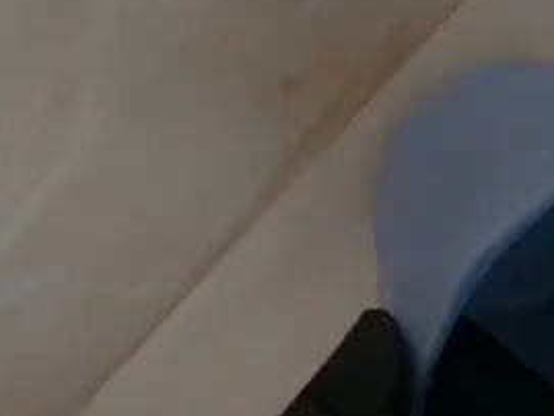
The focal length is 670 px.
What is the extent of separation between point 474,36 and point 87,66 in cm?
9.7

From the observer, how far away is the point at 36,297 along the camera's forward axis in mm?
192

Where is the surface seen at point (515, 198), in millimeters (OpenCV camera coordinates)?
(32, -1, 85)

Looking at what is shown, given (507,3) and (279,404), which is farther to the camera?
(279,404)

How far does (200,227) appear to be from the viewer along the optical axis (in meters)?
0.186

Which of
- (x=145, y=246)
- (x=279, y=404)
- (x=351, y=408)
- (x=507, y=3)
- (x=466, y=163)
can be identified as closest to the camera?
(x=351, y=408)

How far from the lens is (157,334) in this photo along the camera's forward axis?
0.198m

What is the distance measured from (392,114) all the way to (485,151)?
6.5 cm

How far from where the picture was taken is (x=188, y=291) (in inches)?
7.59

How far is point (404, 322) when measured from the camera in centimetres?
9.6

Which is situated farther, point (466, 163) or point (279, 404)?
point (279, 404)

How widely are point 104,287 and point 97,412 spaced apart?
43 millimetres

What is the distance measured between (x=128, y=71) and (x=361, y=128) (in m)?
0.060

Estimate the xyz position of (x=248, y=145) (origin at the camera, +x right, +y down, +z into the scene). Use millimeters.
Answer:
(-7, -16, 177)

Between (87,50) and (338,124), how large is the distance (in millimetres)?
64

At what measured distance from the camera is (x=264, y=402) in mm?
208

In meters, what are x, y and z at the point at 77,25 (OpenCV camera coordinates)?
(-0.047, -0.043, 0.166)

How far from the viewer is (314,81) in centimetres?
17.2

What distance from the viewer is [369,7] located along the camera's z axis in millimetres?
165

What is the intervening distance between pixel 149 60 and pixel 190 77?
0.010 metres

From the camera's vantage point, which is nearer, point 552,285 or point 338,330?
point 552,285

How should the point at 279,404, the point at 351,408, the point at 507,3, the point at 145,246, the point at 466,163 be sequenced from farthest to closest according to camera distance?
the point at 279,404 → the point at 145,246 → the point at 507,3 → the point at 466,163 → the point at 351,408

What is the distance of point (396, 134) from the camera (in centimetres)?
17.7
